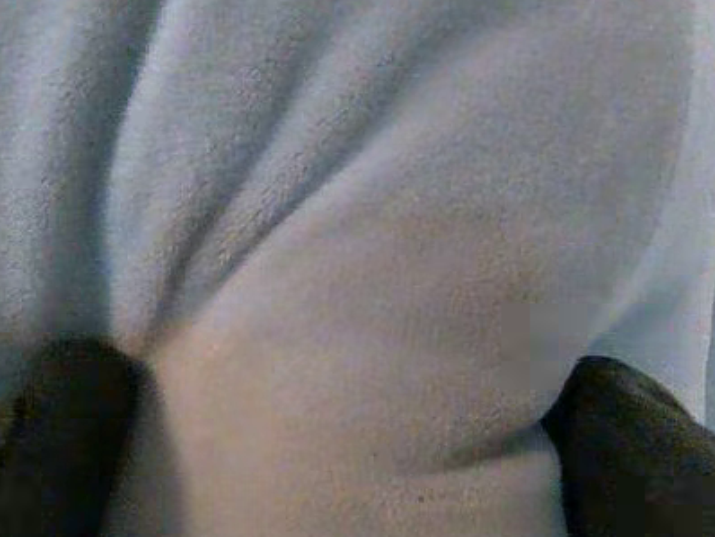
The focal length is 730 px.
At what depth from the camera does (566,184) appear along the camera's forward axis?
0.277 feet

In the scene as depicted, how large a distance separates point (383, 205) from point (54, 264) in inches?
1.64

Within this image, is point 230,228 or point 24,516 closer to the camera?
point 24,516

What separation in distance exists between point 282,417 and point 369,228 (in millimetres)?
24

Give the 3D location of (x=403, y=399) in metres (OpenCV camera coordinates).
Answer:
(0.005, 0.015, 0.083)

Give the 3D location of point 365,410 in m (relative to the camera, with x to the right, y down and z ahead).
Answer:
(0.001, 0.016, 0.083)

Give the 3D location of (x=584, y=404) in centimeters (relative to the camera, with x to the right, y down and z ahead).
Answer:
(2.7, 1.7, 8.9)

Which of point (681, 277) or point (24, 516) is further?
point (681, 277)

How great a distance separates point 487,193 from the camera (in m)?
0.08

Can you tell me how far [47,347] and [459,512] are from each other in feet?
0.18

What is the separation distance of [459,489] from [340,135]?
0.138 feet

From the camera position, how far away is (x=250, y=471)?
0.272 feet

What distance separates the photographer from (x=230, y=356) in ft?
0.29

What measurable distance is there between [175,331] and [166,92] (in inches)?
1.16

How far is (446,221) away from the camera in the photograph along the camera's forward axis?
83 millimetres

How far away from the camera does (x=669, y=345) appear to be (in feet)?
0.34

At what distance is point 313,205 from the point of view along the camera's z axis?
86mm

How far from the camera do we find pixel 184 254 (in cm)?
8.8

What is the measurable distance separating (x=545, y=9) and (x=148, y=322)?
5.9 cm

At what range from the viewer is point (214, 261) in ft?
0.29

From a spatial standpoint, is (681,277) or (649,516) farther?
(681,277)
